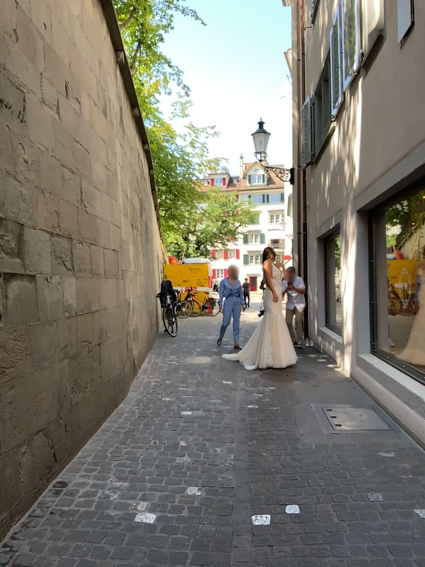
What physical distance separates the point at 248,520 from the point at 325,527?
412 mm

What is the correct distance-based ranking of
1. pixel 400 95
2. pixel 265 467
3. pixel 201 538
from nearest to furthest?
1. pixel 201 538
2. pixel 265 467
3. pixel 400 95

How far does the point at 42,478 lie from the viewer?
9.57 feet

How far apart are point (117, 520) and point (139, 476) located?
548 mm

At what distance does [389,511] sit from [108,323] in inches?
120

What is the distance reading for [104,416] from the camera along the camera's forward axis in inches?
170

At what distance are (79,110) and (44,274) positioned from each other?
1857 mm

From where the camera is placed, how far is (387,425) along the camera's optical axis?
4.05 meters

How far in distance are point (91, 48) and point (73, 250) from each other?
2.50m

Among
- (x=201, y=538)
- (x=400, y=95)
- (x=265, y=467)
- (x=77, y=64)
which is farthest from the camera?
(x=77, y=64)

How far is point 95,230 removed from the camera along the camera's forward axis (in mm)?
4465

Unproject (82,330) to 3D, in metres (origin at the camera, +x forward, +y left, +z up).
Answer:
(3.84, 1.06, -0.39)

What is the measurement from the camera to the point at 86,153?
4.36 m

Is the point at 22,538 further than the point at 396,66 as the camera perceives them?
No

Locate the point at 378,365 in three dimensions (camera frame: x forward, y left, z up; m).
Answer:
(4.61, -1.60, -0.81)

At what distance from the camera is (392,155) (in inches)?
161

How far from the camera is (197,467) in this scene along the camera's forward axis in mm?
3277

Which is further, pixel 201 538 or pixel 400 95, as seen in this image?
pixel 400 95

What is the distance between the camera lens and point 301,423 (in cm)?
415

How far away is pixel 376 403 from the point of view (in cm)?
464

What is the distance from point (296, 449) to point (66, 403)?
67.6 inches

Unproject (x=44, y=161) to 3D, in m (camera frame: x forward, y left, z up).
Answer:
(3.24, 1.15, 0.82)

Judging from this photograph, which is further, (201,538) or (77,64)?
(77,64)
